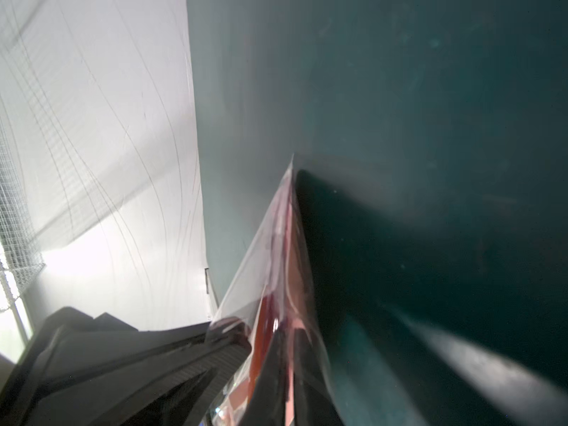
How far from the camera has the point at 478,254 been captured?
0.059 metres

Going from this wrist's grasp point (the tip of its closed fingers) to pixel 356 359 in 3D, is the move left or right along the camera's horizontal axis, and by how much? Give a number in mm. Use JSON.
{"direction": "right", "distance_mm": 28}

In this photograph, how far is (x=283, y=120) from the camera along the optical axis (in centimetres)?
14.3

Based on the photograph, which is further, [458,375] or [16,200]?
[16,200]

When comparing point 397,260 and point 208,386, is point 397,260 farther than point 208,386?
No

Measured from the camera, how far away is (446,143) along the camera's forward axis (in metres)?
0.063

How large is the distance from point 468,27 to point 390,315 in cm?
8.0

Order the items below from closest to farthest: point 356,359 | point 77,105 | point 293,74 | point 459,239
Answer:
point 459,239 → point 356,359 → point 293,74 → point 77,105

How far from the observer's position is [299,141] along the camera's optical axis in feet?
0.424

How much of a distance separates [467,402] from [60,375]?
13.5cm

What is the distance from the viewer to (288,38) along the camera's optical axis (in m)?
0.128

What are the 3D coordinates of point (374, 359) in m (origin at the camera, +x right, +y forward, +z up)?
(0.035, 0.094, -0.053)

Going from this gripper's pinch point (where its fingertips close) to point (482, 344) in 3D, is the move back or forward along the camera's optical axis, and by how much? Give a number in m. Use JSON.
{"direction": "back", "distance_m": 0.035}

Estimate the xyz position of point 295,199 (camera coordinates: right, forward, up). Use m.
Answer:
(0.007, 0.136, 0.007)

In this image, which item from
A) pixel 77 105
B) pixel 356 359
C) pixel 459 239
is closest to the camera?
pixel 459 239

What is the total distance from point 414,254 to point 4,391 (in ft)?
0.503

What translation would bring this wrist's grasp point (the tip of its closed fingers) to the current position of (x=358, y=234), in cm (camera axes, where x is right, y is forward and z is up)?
(2.6, 0.1, 4.2)

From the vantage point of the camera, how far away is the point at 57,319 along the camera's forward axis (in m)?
0.123

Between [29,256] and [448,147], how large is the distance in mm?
733

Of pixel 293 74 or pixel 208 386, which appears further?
pixel 293 74

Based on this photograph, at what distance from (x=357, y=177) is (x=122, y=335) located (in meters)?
0.118

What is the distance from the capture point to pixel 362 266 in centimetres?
9.5

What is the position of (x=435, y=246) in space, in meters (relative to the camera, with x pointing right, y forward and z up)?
(0.043, 0.068, -0.009)

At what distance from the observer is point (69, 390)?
85 mm

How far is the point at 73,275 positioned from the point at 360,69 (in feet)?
2.347

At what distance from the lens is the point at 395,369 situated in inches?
3.36

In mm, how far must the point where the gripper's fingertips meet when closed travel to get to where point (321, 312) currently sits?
35
